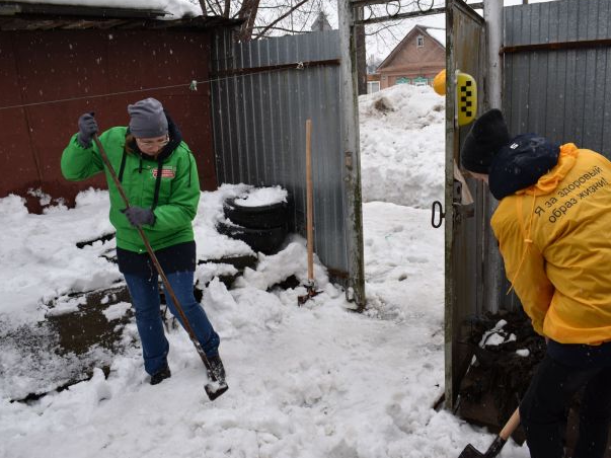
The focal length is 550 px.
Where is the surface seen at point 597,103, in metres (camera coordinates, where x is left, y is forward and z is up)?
(-2.19, 4.10, 0.94)

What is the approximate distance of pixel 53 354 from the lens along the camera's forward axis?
14.8 ft

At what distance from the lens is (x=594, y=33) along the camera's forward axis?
400 cm

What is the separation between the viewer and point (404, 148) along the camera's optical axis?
39.7 ft

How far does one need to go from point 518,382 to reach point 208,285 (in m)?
3.13

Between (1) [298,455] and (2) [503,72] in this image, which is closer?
(1) [298,455]

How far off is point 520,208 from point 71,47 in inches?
220

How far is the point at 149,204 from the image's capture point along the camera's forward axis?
3916 mm

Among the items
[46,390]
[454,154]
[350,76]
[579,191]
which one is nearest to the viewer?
[579,191]

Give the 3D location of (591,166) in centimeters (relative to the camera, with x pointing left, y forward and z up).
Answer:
(-123, 236, 27)

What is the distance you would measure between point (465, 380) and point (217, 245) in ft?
10.3

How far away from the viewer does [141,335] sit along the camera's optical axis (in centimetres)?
424

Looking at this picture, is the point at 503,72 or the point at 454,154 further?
the point at 503,72

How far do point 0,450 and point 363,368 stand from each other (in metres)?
2.64

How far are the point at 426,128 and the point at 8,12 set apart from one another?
32.4 feet

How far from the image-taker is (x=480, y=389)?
3590mm

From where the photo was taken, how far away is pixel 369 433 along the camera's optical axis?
11.8ft

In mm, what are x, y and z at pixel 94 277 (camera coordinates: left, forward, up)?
(1918, 5042, -438)

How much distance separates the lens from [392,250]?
7.53 m

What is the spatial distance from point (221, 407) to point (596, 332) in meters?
2.64

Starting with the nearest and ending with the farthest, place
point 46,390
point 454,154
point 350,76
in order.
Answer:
point 454,154
point 46,390
point 350,76

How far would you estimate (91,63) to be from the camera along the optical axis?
640cm

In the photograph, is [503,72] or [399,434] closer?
[399,434]
